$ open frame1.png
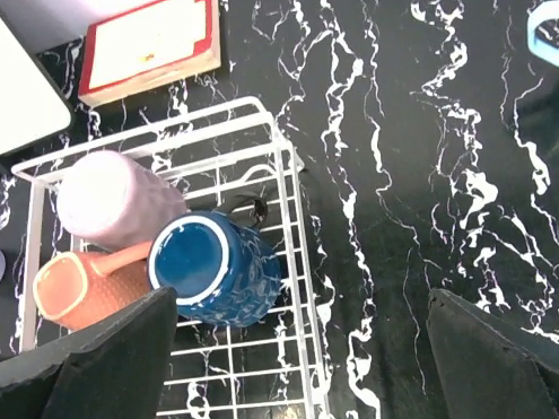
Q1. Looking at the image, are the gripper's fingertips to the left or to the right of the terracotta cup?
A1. right

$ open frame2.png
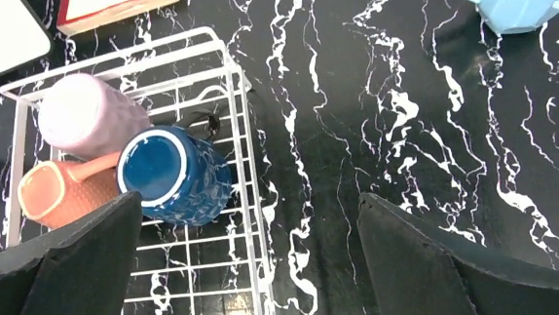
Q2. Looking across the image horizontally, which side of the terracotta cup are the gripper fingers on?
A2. right

